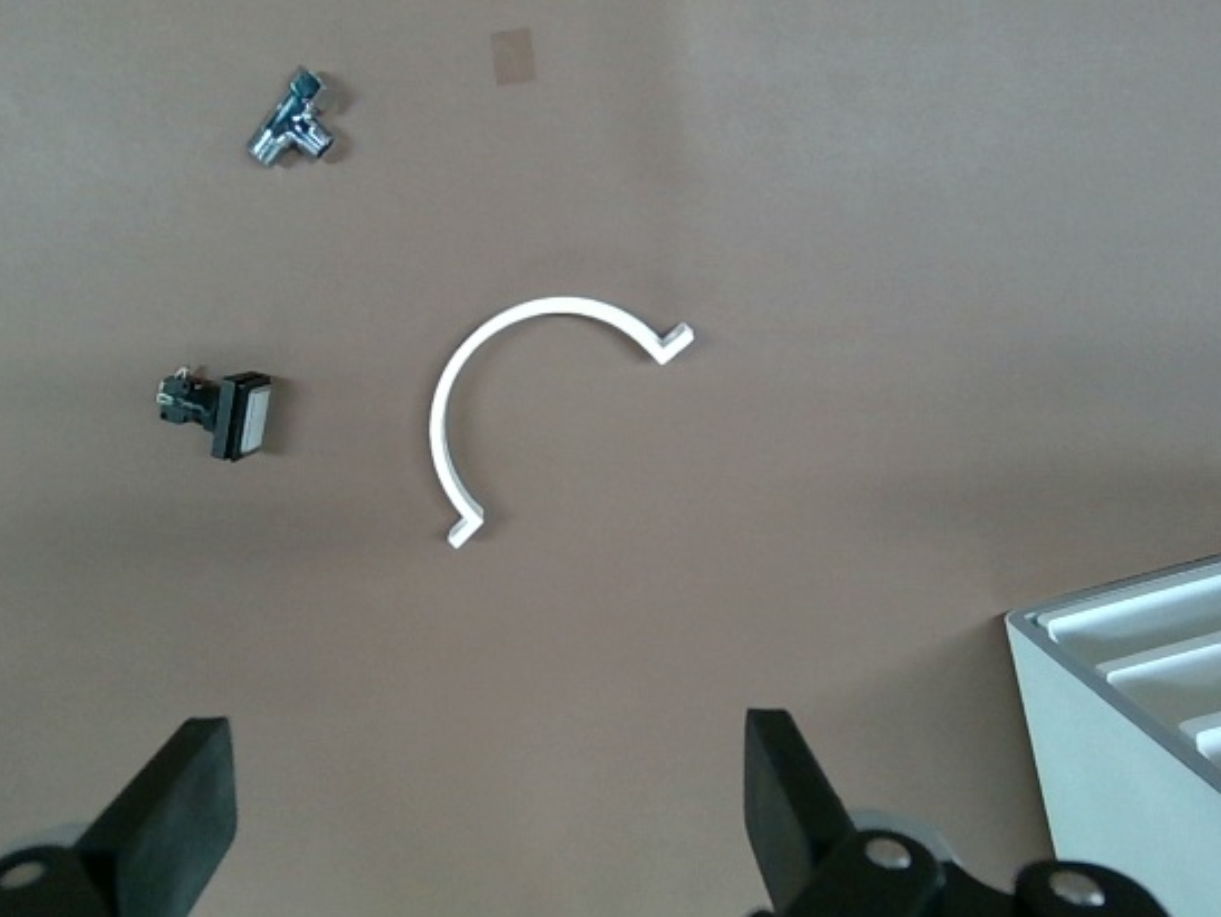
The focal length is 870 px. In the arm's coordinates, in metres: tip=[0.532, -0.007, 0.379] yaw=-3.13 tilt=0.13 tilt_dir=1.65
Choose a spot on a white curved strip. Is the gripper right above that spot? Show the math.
White curved strip: at (477, 343)
Going straight down, the gripper lands at: (525, 368)
Error right in the picture ≈ -0.029 m
Error up in the picture ≈ 0.018 m
Picture right, in the arm's axes = (cos(yaw), sin(yaw)) = (cos(-3.13), sin(-3.13)) = (-1.000, -0.012)
Picture up, in the arm's axes = (-sin(yaw), cos(yaw)) = (0.012, -1.000)
Move = error right × picture right + error up × picture up = -0.029 × (-1.000, -0.012) + 0.018 × (0.012, -1.000) = (0.029, -0.018) m
Target = tip + move = (0.532, -0.007) + (0.029, -0.018) = (0.561, -0.025) m
Distance to move = √(0.029² + (-0.018)²) = 0.034 m
Lined up (within 0.02 m)? 0.034 ≥ 0.02, so no
